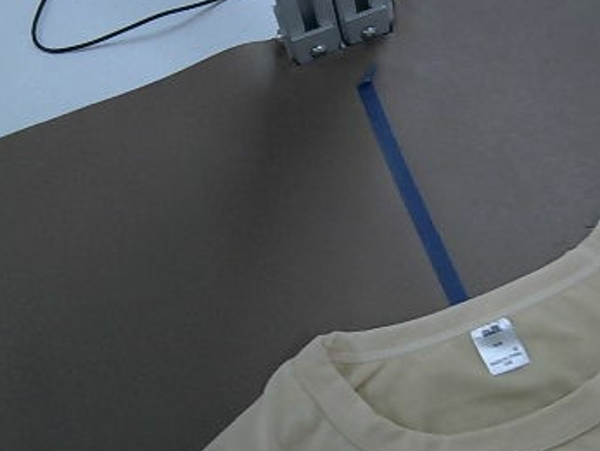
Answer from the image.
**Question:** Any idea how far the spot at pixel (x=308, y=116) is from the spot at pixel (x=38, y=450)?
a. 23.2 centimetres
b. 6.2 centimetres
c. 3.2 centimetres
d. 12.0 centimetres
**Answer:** a. 23.2 centimetres

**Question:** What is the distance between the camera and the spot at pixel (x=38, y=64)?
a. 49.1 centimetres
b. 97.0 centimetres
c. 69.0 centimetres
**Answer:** c. 69.0 centimetres

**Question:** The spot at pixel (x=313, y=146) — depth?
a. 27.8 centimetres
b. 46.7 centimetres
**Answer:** b. 46.7 centimetres

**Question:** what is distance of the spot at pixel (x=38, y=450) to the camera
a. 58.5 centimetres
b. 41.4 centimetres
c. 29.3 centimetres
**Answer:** b. 41.4 centimetres

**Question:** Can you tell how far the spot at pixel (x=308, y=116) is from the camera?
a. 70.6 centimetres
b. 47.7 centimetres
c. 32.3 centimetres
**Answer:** b. 47.7 centimetres

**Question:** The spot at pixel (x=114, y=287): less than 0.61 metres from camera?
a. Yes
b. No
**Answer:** a. Yes

